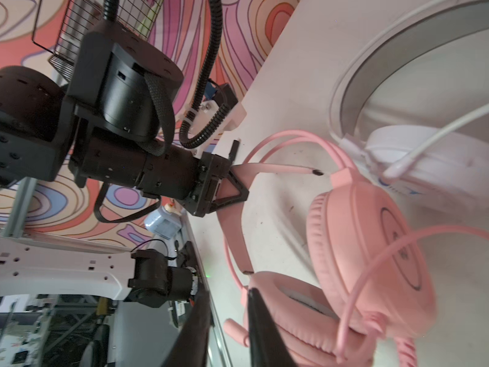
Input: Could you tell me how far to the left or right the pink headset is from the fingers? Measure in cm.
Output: Right: 8.8 cm.
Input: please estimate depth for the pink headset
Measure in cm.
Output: Roughly 11.7 cm.
